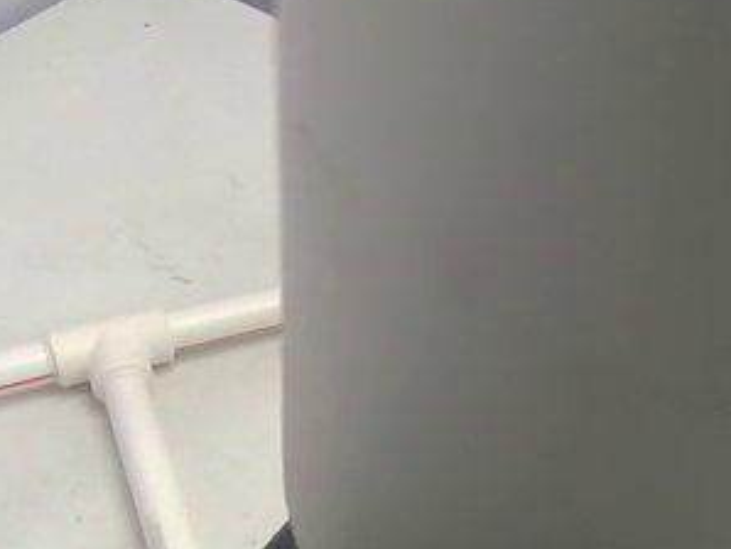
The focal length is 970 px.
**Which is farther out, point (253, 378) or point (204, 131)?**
point (204, 131)

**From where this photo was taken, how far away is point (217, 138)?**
731 mm

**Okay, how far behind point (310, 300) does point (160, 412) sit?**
489 mm

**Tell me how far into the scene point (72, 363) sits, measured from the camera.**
564 mm

